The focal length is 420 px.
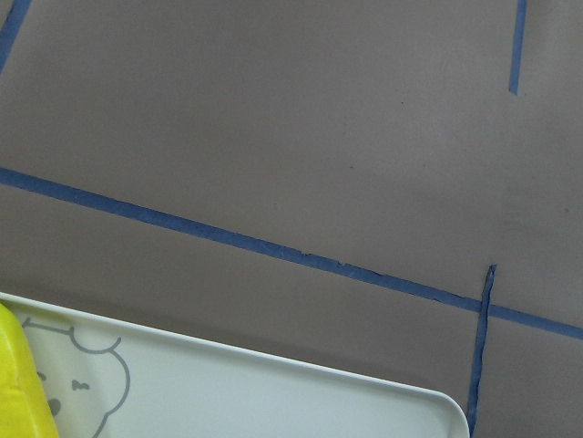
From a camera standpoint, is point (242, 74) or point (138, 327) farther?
point (242, 74)

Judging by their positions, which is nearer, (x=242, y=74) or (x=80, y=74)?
(x=80, y=74)

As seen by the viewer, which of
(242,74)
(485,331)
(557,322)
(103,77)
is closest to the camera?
(103,77)

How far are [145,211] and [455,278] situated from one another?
0.825 feet

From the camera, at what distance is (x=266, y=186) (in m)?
0.319

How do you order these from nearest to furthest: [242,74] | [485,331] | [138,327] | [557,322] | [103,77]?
[138,327] → [103,77] → [242,74] → [485,331] → [557,322]

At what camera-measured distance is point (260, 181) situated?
31.8 cm

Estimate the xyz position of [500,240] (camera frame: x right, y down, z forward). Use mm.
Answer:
(183, 17, 372)

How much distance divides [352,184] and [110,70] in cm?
19.7

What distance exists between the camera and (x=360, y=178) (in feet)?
1.122

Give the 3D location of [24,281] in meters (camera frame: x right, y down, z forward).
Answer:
(-0.168, 0.038, 0.265)

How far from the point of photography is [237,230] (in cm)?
30.7

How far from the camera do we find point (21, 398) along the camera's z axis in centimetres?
22.8

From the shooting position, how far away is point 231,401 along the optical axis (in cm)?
28.7

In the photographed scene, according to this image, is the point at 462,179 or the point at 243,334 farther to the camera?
the point at 462,179

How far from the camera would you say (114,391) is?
268mm

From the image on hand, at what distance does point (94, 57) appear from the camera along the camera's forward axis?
0.974 feet

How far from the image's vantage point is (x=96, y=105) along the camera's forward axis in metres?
0.293

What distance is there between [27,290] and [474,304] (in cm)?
33.2

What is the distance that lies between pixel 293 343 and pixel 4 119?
0.246m

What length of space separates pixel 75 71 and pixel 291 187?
0.171 m

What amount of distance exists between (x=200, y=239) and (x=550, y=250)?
1.028 feet

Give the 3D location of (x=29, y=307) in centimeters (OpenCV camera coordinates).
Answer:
(-16.2, 5.3, 26.1)
